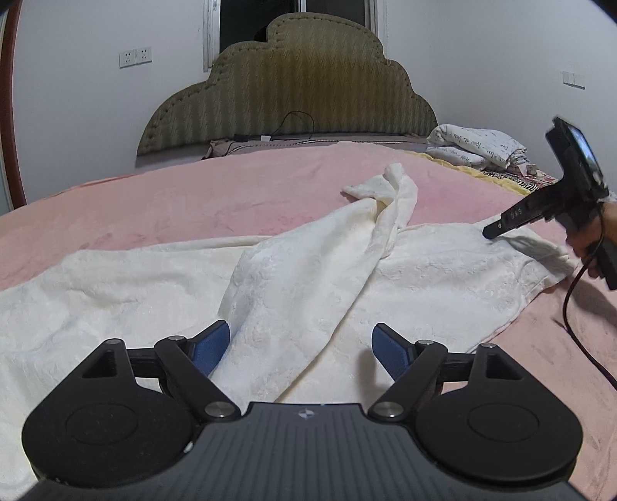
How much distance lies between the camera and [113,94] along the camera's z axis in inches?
40.22

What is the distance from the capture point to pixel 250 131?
1437 millimetres

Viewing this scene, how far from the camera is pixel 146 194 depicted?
0.451m

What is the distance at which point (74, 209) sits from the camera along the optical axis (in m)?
0.401

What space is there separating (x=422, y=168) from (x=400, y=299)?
0.557m

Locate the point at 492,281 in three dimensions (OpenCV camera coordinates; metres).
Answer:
(0.170, 0.020, 0.226)

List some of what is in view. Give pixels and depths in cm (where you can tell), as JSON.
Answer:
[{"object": "light switch", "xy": [570, 79]}, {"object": "plain white wall", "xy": [77, 108]}, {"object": "padded olive headboard", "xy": [289, 84], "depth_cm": 140.1}, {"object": "yellow-edged cover", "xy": [497, 177]}, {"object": "pink blanket", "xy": [192, 200], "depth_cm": 41.2}, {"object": "dark window", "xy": [246, 19]}]

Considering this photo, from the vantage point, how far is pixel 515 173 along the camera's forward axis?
33.06 inches

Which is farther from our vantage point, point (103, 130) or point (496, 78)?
point (496, 78)

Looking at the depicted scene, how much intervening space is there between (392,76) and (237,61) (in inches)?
40.64

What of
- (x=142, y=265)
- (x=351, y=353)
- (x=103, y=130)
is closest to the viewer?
(x=351, y=353)

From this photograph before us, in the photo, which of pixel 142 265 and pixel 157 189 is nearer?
pixel 142 265

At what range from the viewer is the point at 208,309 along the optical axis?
187mm

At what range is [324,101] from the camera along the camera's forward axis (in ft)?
5.013

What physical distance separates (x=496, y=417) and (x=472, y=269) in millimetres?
215

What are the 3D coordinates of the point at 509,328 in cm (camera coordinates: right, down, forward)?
(16.0, 5.5, 18.3)

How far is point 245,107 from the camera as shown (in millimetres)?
1363

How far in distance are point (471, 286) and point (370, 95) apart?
178.3 centimetres
